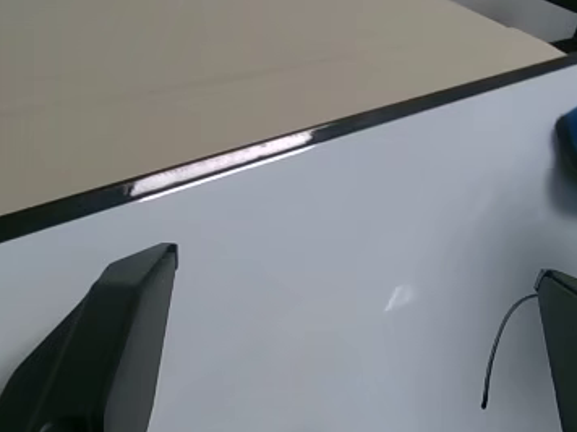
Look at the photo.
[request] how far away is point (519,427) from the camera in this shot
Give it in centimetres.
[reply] Approx. 17.5 cm
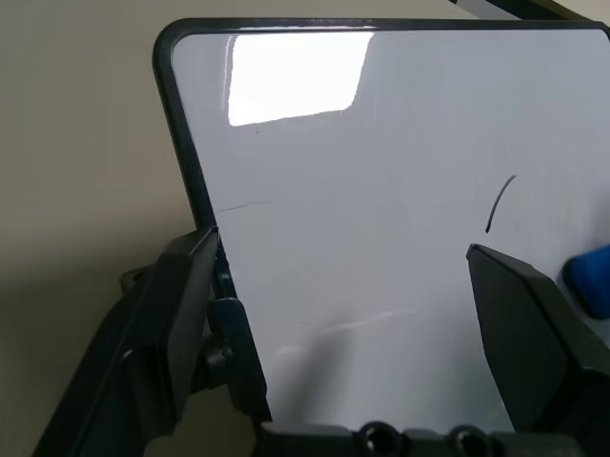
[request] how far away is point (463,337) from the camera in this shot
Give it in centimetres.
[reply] Approx. 16.4 cm
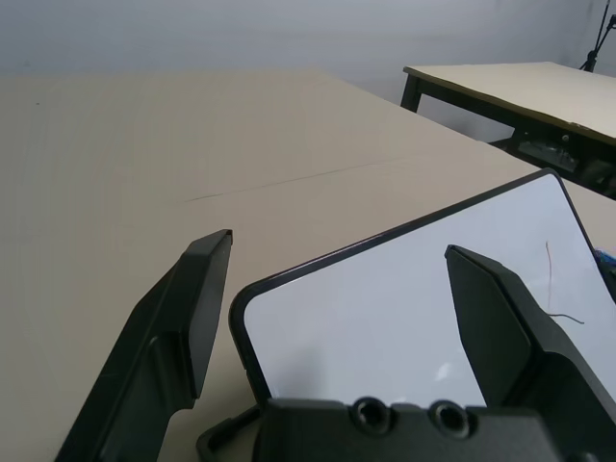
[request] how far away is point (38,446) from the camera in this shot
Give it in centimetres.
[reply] Approx. 19.9 cm
